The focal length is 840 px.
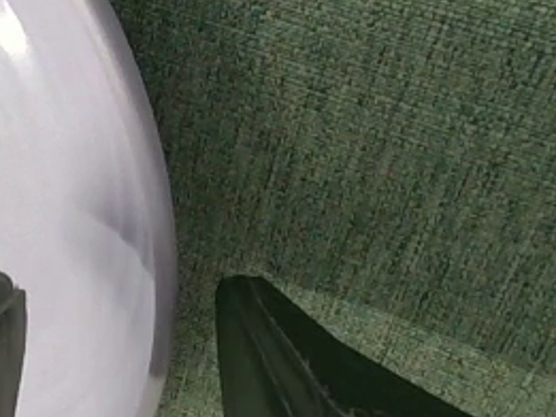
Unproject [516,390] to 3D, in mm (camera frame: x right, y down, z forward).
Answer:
(41, 32, 158)

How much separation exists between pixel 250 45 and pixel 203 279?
1.97 inches

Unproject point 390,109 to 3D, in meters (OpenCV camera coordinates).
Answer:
(0.018, -0.016, 0.139)

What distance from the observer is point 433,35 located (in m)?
0.132

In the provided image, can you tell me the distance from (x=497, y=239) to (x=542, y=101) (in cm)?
2.5

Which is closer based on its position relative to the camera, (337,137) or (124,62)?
(124,62)

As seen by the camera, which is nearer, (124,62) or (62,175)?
(124,62)

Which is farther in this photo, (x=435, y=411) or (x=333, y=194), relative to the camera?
(x=333, y=194)

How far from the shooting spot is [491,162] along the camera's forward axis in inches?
5.47

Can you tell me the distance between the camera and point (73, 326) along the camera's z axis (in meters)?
0.170

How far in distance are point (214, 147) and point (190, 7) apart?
0.085 ft

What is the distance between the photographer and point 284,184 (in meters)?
0.151

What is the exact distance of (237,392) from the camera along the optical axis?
13.1cm

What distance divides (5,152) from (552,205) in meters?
0.097

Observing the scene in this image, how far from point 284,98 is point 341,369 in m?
0.059

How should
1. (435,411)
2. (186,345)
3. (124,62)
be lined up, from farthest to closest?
(186,345) → (124,62) → (435,411)

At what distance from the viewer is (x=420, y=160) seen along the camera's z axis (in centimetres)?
14.2

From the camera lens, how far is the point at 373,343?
162mm

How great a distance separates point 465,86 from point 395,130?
0.013m

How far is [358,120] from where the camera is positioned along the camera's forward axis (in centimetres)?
14.2

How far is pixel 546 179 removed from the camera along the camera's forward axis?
0.138 m

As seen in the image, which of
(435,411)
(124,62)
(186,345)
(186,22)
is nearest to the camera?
(435,411)

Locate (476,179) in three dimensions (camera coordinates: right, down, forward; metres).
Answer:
(0.031, -0.005, 0.141)
